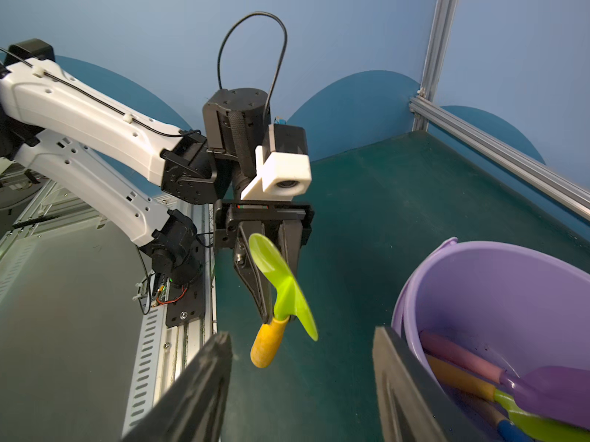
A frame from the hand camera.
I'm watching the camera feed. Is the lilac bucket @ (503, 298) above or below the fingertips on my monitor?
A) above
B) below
A

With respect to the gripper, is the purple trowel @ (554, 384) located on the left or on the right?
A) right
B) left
A

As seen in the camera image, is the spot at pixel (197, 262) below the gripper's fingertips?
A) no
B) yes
A

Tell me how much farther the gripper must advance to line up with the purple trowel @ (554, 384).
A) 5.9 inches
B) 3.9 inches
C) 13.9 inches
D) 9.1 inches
B

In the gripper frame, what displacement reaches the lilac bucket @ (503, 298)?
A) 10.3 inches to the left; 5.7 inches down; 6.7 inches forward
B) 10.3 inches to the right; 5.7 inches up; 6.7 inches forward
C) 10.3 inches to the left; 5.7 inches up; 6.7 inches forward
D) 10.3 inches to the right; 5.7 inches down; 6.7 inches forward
D

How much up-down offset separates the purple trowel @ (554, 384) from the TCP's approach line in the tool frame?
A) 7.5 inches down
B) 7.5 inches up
A

